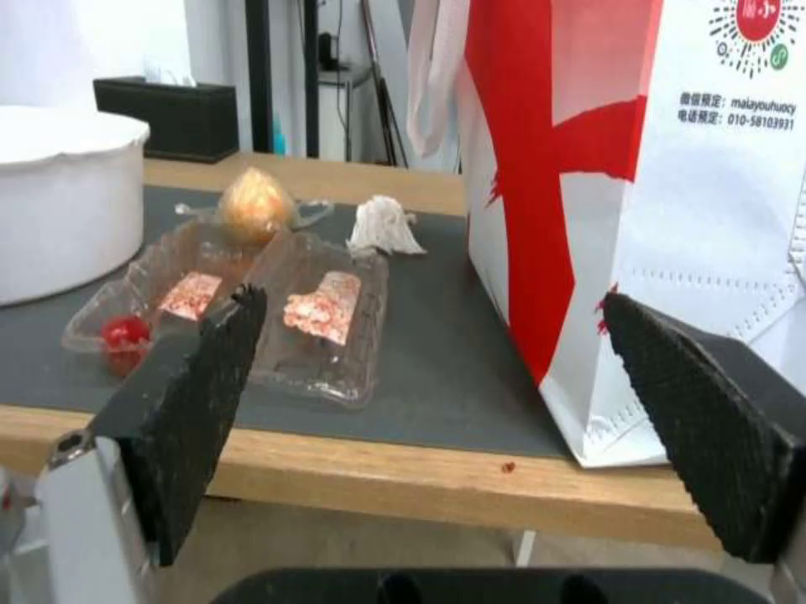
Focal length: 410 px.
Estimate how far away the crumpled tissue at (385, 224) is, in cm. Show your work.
True size: about 7.5 cm
Edges: (385, 195), (386, 252)
Size in the image = sqrt((386 - 385)^2 + (252 - 195)^2) = 57 px
Depth = focal length * true size / size in the image = 410 * 7.5 / 57 = 53.9 cm
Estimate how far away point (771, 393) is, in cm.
7.8
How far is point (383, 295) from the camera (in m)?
0.414
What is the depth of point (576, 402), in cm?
26.3
